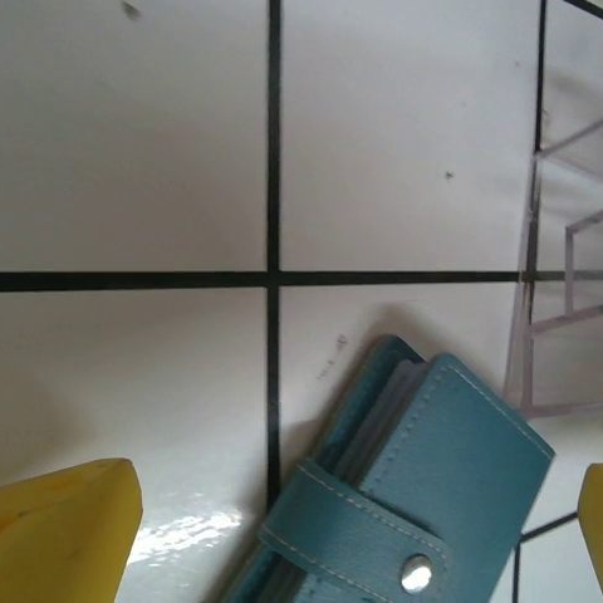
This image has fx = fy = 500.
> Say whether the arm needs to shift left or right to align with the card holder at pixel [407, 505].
I'm going with right.
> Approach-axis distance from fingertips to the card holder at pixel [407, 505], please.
2.3 cm.
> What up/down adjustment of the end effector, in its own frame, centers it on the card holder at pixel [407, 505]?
It's 3.1 cm down.
